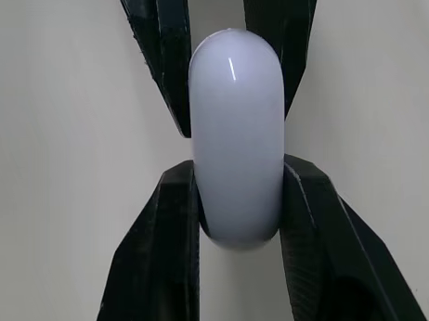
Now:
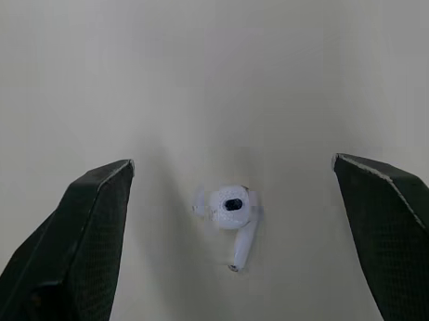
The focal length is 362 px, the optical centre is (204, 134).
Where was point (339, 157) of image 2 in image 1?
on the gripper
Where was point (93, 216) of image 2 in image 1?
on the gripper
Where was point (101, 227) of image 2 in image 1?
on the gripper
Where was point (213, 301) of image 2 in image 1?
out of view
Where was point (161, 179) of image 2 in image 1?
out of view
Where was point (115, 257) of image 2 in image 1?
on the gripper
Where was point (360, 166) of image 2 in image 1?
on the gripper
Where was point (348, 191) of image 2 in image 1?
on the gripper
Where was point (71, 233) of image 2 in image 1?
on the gripper
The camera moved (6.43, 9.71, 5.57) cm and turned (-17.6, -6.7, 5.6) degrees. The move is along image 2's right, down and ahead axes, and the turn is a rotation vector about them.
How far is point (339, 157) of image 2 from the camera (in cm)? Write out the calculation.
In image 1: it moves with the camera, so can't triangulate
Estimated depth ≈ 10.0 cm
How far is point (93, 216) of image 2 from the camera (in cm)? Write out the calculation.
In image 1: it moves with the camera, so can't triangulate
Estimated depth ≈ 6.9 cm
